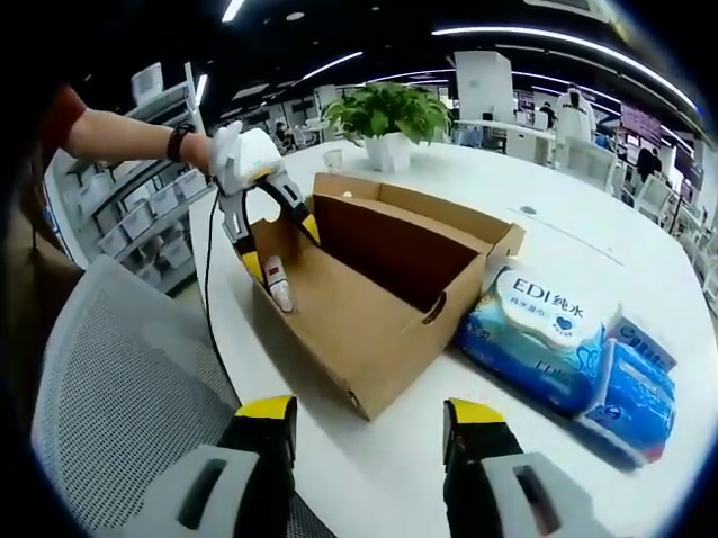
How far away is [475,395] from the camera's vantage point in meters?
0.17

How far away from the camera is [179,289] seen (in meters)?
1.86

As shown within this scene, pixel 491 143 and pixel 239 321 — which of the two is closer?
pixel 239 321

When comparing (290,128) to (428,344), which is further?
(290,128)

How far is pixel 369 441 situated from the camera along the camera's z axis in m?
0.16

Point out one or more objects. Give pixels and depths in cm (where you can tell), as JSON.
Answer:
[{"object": "grey mesh chair", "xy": [110, 393]}, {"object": "bottle", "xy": [278, 286], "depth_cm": 29.5}, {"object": "potted plant", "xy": [393, 117], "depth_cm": 57.6}, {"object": "box", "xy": [370, 324], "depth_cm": 25.3}]

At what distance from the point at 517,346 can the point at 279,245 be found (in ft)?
1.14

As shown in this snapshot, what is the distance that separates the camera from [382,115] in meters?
0.54

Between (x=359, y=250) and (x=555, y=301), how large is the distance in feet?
0.83

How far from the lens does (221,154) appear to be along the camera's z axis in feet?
0.63

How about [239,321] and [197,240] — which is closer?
[239,321]

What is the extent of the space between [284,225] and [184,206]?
1997 millimetres

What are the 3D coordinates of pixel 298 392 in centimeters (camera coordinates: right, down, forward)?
(-6.1, 12.0, 20.6)

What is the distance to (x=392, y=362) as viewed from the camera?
148 millimetres

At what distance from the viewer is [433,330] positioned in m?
0.17

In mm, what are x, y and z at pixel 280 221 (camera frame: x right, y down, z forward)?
(-122, -76, 354)

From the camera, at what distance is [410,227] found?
0.24m

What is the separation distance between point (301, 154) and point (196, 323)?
1406 millimetres
